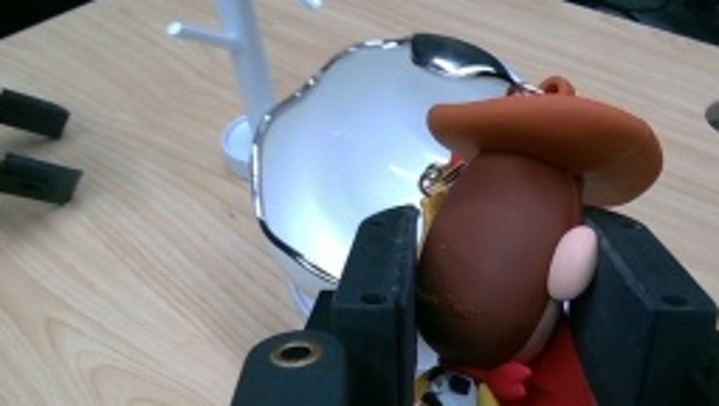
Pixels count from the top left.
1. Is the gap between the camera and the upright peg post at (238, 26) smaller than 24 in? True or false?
true
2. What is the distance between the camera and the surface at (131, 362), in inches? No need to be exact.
12 in
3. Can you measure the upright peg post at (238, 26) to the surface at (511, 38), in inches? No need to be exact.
9 in
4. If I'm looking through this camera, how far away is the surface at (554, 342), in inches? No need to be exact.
4 in
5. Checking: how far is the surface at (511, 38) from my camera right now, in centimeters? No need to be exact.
49 cm
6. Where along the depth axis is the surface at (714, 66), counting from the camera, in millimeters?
432 mm
